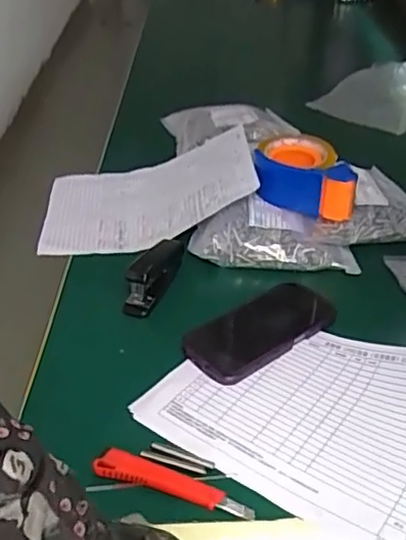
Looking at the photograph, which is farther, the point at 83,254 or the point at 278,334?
the point at 83,254

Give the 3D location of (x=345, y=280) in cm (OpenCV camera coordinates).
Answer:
(17.6, 1.3, 73.8)

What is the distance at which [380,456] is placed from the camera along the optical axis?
1.668 feet

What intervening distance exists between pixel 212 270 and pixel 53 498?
48.1cm

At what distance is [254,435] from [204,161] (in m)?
0.47

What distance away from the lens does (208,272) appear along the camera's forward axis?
77.4cm

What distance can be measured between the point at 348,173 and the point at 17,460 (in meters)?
0.56

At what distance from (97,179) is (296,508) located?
0.64 meters

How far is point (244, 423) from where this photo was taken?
1.816ft

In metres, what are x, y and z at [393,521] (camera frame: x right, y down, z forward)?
(0.150, 0.199, 0.450)

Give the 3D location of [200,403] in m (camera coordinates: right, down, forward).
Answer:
(-0.001, 0.129, 0.575)

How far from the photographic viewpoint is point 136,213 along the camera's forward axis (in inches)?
34.61

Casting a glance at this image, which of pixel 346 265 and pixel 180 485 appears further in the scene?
pixel 346 265

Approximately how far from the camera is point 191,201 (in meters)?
0.84

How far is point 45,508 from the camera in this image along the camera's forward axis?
1.017 feet

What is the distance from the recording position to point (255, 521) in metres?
0.46

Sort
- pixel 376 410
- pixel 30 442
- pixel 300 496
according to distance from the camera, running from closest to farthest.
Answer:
pixel 30 442
pixel 300 496
pixel 376 410

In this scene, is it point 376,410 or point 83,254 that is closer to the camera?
point 376,410

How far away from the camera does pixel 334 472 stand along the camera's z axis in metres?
0.50

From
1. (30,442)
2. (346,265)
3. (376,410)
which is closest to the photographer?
(30,442)

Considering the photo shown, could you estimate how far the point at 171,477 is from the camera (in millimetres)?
489

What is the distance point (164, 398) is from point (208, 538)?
0.16 metres

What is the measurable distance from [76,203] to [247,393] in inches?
17.44
